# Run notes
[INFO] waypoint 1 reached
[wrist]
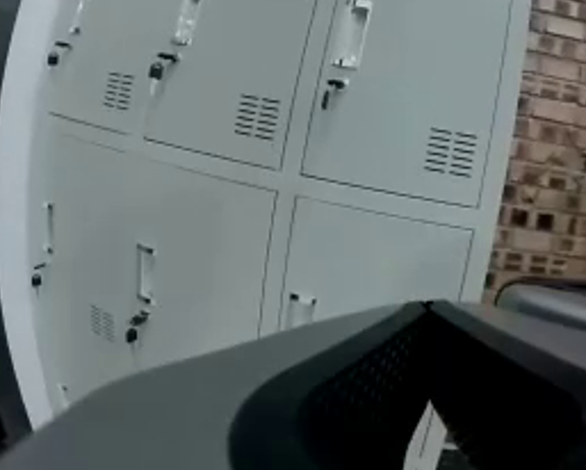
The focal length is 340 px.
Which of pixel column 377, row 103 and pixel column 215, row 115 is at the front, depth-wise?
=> Pixel column 377, row 103.
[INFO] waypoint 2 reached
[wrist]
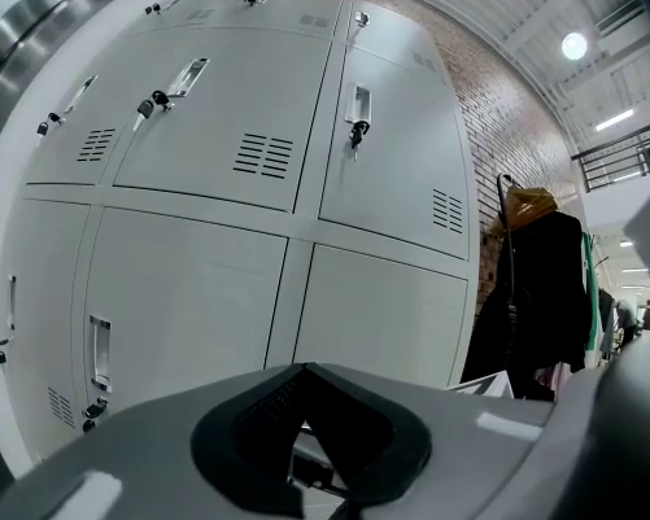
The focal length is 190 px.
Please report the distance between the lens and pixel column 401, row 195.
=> 27.3 centimetres.
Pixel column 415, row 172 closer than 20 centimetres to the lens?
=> No.
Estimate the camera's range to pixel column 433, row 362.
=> 25.8 centimetres.
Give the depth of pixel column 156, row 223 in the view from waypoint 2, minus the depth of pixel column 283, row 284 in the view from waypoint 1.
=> -36.8 centimetres.
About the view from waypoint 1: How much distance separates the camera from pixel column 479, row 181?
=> 41.3 centimetres.
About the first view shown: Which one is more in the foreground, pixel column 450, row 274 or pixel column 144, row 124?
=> Pixel column 450, row 274.
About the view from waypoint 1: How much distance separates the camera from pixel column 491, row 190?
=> 41.0 centimetres.
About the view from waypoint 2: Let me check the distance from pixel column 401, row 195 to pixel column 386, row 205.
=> 3.3 centimetres.
